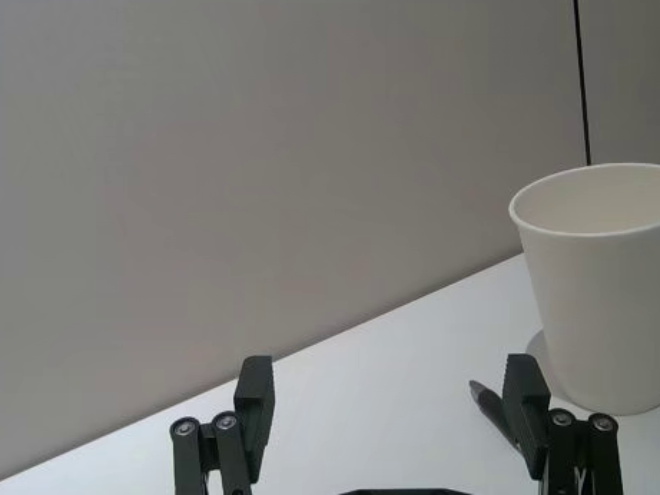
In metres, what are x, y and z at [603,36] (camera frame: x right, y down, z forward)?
(0.218, -0.168, 0.435)

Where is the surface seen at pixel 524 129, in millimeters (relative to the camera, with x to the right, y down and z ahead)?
(154, -93, 437)

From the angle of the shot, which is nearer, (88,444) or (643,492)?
(643,492)

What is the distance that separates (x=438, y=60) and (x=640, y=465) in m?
0.28

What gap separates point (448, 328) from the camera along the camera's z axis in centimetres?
39.9

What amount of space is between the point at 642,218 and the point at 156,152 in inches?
11.10

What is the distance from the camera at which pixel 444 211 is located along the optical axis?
43.4cm

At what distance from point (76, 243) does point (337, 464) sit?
0.20 metres

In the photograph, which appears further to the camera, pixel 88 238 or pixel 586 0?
pixel 586 0

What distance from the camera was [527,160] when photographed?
446mm

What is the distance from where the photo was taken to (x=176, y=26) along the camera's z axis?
335 millimetres

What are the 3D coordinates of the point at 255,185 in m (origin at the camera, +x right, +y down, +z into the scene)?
(-0.049, -0.041, 0.379)

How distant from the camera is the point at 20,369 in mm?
364

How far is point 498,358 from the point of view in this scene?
0.35 metres

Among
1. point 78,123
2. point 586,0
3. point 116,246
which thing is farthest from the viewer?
point 586,0

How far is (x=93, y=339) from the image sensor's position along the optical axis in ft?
1.23

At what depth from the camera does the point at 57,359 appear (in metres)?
0.37

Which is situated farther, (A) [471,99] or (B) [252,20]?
(A) [471,99]

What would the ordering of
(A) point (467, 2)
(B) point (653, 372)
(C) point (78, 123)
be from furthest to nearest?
(A) point (467, 2), (C) point (78, 123), (B) point (653, 372)

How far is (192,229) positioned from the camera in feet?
1.23

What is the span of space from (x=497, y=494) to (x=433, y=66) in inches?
11.01

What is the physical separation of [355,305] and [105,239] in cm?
18.2

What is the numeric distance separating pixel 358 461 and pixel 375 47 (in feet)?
0.86
